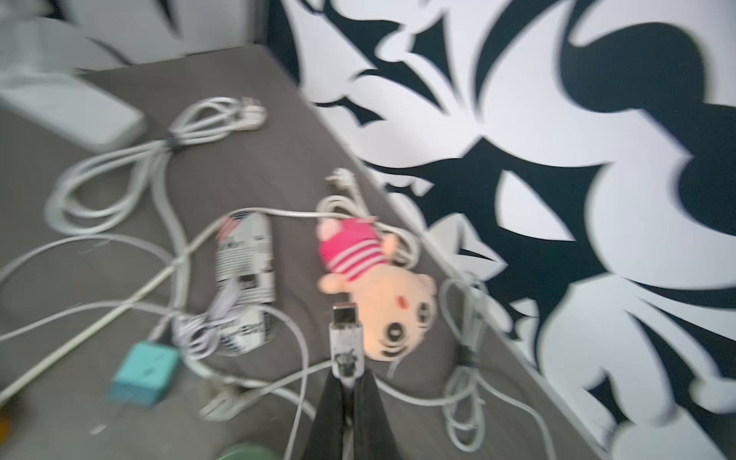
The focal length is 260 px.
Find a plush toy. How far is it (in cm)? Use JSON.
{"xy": [346, 251], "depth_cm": 32.2}
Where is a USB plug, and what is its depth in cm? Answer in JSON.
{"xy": [344, 331], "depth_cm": 7.6}
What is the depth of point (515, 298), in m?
0.429
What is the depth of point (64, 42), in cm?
35.5
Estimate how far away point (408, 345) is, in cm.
28.5
